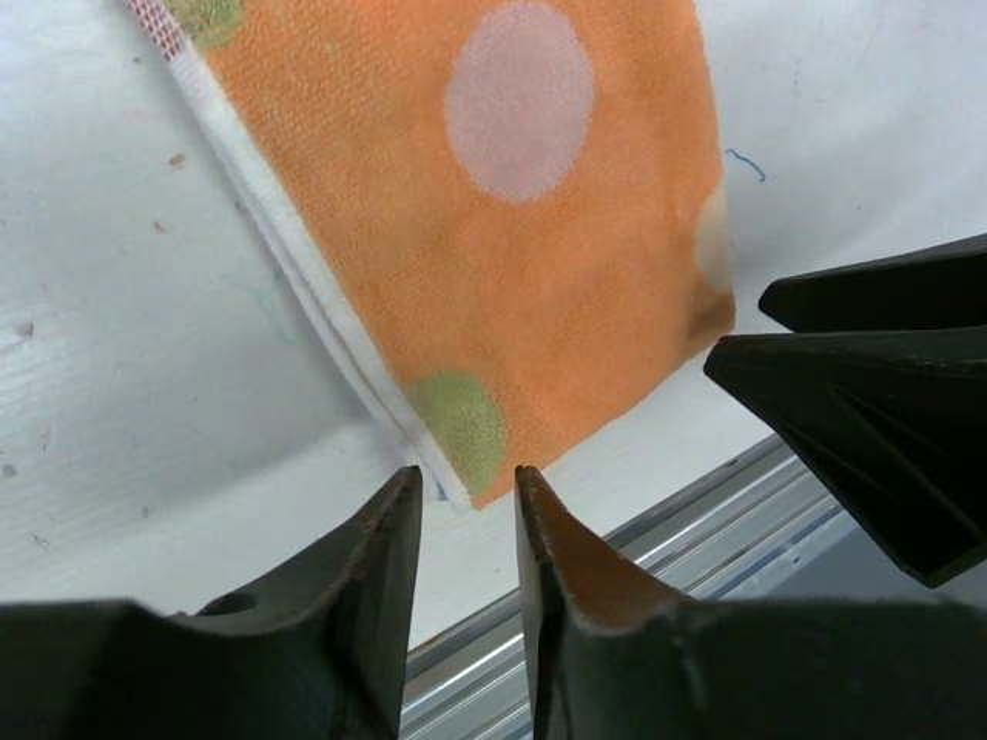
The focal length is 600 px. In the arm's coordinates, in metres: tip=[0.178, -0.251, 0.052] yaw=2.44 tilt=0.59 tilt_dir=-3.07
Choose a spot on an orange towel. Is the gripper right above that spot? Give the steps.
Orange towel: at (498, 173)
Spot straight below the gripper: (425, 416)
Offset right in the image ≈ 0.023 m
Offset up in the image ≈ 0.065 m
Image right, in the arm's axes = (cos(yaw), sin(yaw)) = (cos(2.44), sin(2.44)) = (-0.764, 0.645)
Image up, in the arm's axes = (-sin(yaw), cos(yaw)) = (-0.645, -0.764)
Move = offset right * image right + offset up * image up = 0.023 * (-0.764, 0.645) + 0.065 * (-0.645, -0.764) = (-0.059, -0.035) m
Target = tip + move = (0.178, -0.251) + (-0.059, -0.035) = (0.119, -0.286) m
Distance to move = sqrt((-0.059)^2 + (-0.035)^2) = 0.069 m
Lined up (within 0.02 m)? 0.069 >= 0.02, so no
